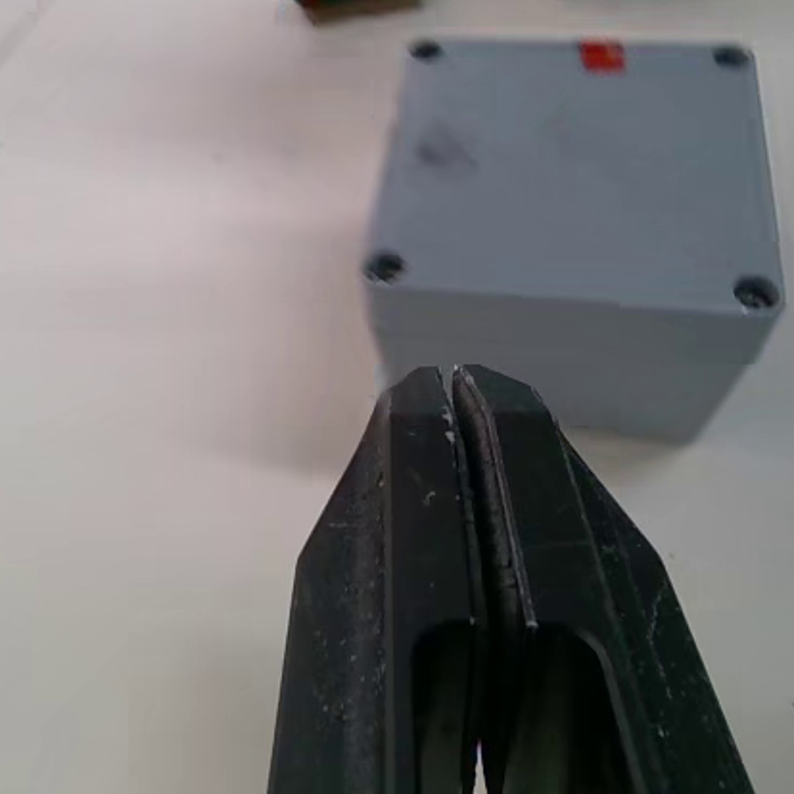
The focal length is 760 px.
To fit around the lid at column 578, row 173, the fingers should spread 2.8 inches.
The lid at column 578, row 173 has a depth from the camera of 5.5 inches.
